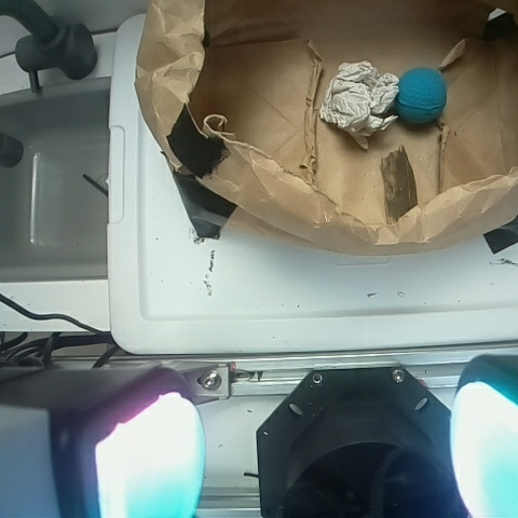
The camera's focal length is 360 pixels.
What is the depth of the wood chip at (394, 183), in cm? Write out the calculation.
Physical span ≈ 2.3 cm
Edge pixels: (384, 185), (414, 182)
Span in the image = √((414 − 384)² + (185 − 182)²) = 30 px
Distance = focal length × physical span / span in the image = 360 × 2.3 / 30 = 27.6 cm
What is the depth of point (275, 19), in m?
0.279
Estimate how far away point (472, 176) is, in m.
0.275
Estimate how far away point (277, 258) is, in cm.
28.3
